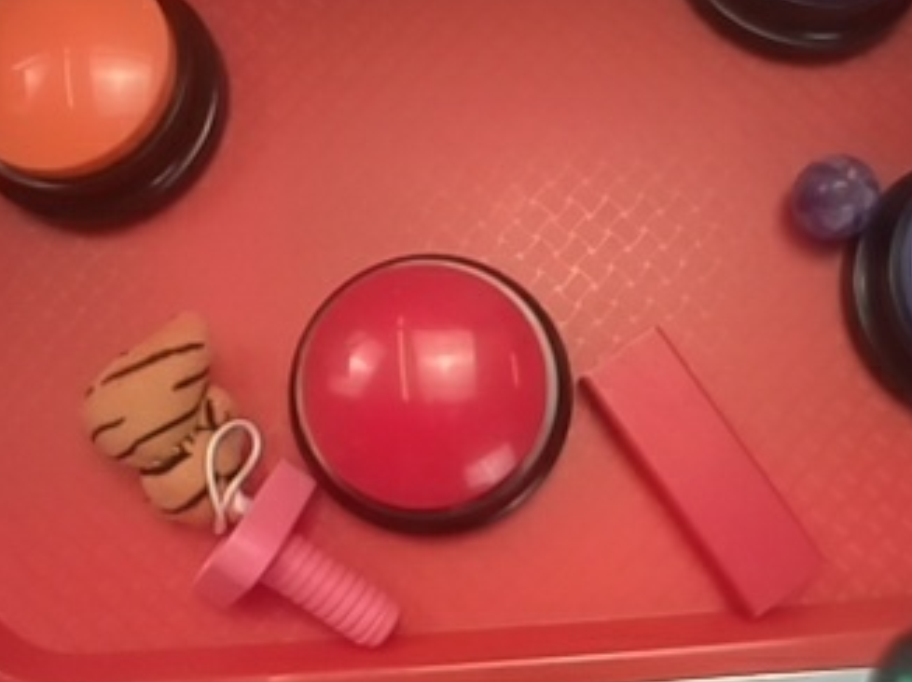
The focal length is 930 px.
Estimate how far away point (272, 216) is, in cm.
29.6
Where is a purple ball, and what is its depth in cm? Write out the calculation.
Position in the image: (837, 194)
Edges: (793, 199), (879, 199)
Size in pixels = 879 - 793 = 86 px
Physical size ≈ 2.5 cm
Distance from the camera = focal length × physical size / size in pixels = 930 × 2.5 / 86 = 27.0 cm
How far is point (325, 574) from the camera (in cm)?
27.3
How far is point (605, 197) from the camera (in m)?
0.296
